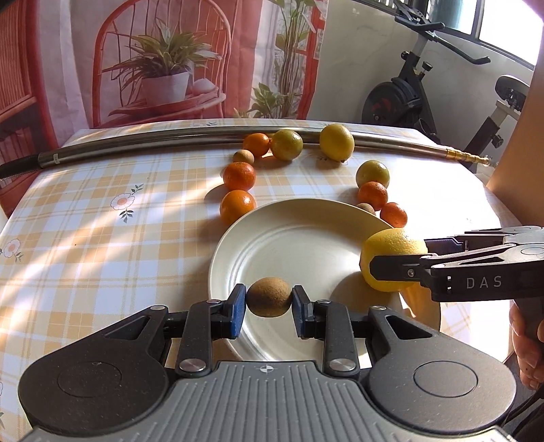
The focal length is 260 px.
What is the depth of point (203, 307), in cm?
9.8
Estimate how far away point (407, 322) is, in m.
0.078
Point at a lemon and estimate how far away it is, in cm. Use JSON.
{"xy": [337, 143], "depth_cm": 35.7}
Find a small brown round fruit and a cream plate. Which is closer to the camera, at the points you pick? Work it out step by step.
Small brown round fruit: pixel (269, 295), depth: about 13.9 cm
Cream plate: pixel (305, 241), depth: about 24.4 cm
Compare the depths: 13.9 < 24.4
Closer: small brown round fruit
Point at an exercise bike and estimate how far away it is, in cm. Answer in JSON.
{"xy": [399, 103], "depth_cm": 106.3}
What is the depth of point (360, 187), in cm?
29.2
